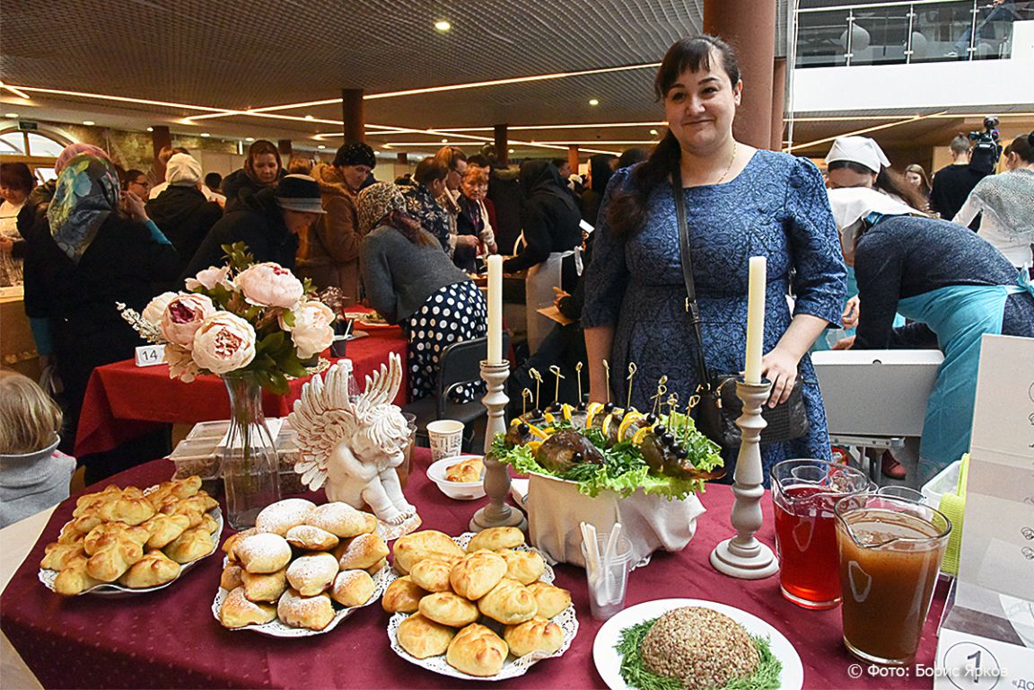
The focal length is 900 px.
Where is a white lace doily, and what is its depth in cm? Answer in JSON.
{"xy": [497, 627], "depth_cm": 114.1}
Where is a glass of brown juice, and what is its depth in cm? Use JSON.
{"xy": [887, 573], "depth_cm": 106.7}
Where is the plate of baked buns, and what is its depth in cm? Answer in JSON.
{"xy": [476, 605], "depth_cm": 113.3}
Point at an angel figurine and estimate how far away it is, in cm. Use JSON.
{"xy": [355, 442], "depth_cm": 142.2}
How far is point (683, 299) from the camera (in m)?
1.94
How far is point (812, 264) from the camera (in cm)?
191.6
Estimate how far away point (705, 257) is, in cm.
187.8
